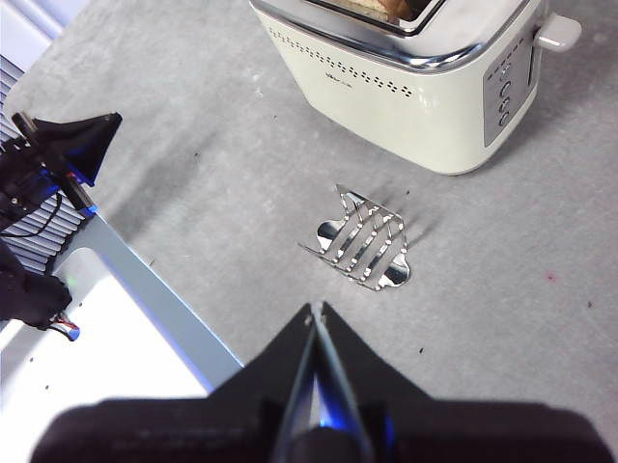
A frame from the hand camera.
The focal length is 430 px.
Distance from camera to the rack seen at (364, 241): does it exceed 80 centimeters? Answer: no
Can you tell how far the surface at (415, 27) is from the camera? Answer: 31.3 centimeters
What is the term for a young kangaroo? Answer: A joey
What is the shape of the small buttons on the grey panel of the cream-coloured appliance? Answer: Round
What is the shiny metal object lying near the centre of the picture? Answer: It is a metal toast rack.
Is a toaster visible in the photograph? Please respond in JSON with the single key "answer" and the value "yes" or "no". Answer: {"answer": "yes"}
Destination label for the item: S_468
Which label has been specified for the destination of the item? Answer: The specified destination label is S_468.
